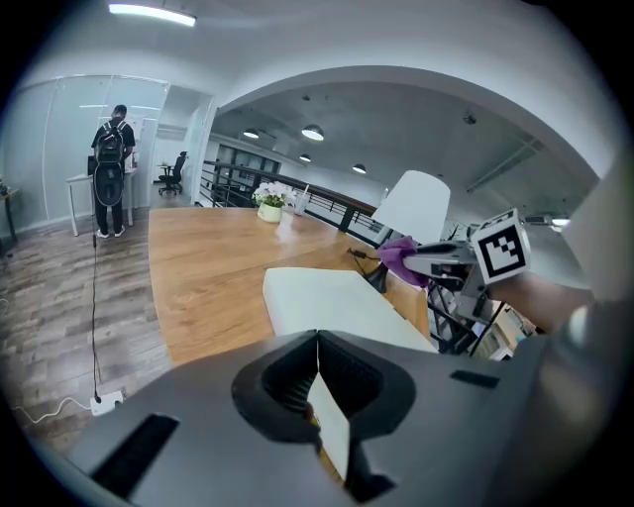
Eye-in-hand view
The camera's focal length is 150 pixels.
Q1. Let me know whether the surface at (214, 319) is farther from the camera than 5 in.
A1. yes

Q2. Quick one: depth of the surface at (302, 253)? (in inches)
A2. around 19.8 in

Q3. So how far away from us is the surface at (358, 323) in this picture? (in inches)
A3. around 8.6 in

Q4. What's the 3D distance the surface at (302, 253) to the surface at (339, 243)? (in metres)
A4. around 0.293 m

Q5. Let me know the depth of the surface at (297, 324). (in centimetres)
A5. around 18.6 cm

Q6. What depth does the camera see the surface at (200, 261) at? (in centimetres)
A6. around 29.9 cm

